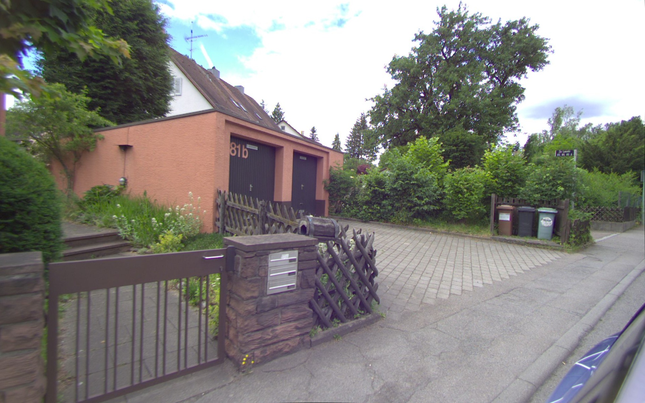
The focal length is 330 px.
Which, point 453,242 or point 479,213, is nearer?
point 453,242

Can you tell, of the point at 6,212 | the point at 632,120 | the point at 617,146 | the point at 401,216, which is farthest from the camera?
the point at 632,120

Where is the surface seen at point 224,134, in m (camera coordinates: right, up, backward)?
(-2.00, 1.29, -7.10)

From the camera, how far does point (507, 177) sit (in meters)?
11.0

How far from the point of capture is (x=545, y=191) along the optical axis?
10417 mm

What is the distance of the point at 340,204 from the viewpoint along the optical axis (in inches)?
534

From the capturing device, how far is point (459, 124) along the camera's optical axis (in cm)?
1852

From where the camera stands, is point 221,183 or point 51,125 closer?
point 221,183

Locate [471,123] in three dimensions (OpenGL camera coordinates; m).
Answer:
(8.13, 3.78, -17.71)

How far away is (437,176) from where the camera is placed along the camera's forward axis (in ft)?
38.8

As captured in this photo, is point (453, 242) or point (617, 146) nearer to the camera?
point (453, 242)

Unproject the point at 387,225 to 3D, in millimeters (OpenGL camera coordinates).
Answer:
(2308, -892, -11086)

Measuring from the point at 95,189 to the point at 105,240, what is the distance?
1.75 metres

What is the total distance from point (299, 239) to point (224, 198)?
6.03ft

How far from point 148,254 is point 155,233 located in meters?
0.59

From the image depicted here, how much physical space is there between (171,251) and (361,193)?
25.7 ft

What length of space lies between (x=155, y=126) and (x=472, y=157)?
14527mm

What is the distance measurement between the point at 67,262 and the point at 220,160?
314 cm

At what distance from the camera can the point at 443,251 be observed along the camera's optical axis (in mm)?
7672

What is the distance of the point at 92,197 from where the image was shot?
7610mm

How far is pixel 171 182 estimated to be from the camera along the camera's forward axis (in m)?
7.42

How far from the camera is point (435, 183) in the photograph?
1066 cm

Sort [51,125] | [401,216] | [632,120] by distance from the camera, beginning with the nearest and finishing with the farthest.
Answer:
[51,125]
[401,216]
[632,120]
